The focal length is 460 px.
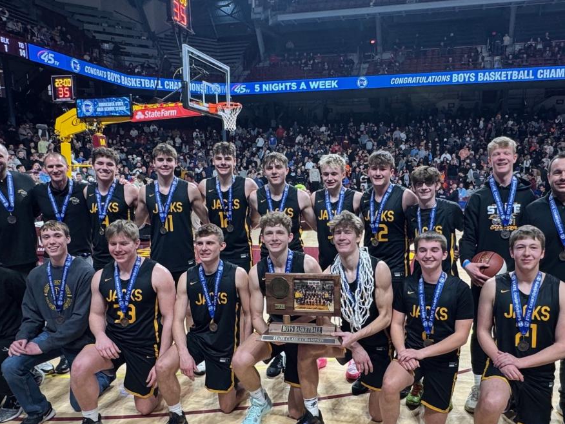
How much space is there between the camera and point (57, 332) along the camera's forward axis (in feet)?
12.3

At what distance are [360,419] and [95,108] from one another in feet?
42.0

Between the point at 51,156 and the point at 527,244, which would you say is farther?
the point at 51,156

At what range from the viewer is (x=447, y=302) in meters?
3.00

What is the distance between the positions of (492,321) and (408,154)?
57.0 feet

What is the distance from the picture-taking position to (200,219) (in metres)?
4.93

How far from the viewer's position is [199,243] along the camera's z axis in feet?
11.5

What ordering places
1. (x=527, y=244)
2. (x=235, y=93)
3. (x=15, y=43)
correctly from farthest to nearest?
(x=235, y=93), (x=15, y=43), (x=527, y=244)

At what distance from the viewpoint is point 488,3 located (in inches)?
816

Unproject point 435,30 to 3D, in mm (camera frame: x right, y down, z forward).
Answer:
(8054, -9465, 24346)

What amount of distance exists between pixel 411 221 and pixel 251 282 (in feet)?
4.66

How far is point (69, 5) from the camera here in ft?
89.5

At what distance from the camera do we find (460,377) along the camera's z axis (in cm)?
413

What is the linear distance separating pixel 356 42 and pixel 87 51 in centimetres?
1394

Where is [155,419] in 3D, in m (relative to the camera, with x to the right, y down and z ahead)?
(-1.00, 1.64, 3.66)

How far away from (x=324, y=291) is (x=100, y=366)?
5.94 feet

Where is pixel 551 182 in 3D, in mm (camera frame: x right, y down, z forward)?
(1877, -211, 3062)

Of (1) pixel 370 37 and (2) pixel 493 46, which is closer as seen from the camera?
(2) pixel 493 46

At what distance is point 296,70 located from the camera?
78.2 feet

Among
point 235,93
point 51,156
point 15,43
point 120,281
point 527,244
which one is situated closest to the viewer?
point 527,244

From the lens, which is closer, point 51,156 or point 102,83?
point 51,156

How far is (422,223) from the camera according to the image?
3.68m

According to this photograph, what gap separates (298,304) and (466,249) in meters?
1.41
